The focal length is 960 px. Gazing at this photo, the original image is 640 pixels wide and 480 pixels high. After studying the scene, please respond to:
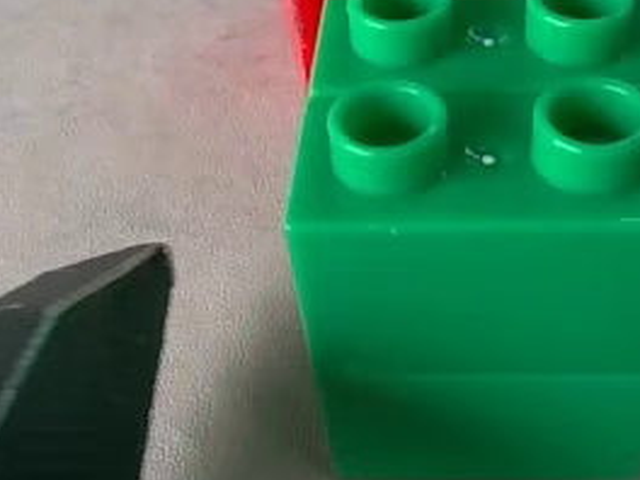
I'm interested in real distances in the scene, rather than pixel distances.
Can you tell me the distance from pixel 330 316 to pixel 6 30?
110mm

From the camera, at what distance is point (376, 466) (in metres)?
0.10

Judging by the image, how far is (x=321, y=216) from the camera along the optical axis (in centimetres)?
7.5

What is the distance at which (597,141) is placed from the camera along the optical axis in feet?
0.25

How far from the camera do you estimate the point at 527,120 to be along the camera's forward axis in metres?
0.08

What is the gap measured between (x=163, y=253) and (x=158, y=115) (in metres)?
0.05

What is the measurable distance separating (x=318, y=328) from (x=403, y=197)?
0.048 ft

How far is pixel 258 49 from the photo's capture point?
15.4cm

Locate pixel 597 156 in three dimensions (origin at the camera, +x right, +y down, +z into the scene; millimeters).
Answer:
(21, -6, 70)

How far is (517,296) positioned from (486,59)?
22 millimetres

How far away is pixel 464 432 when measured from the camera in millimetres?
91

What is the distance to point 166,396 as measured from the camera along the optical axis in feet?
0.36

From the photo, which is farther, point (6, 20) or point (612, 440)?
point (6, 20)

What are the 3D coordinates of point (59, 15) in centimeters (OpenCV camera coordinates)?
(-4.5, -3.9, 16.8)

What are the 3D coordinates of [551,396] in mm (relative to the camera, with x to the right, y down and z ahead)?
(21, 14, 85)

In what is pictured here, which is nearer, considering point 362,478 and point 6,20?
point 362,478

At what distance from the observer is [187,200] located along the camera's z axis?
131 mm

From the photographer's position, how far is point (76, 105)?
5.89 inches

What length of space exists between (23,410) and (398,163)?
0.03 meters

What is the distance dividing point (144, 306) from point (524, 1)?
1.86 inches
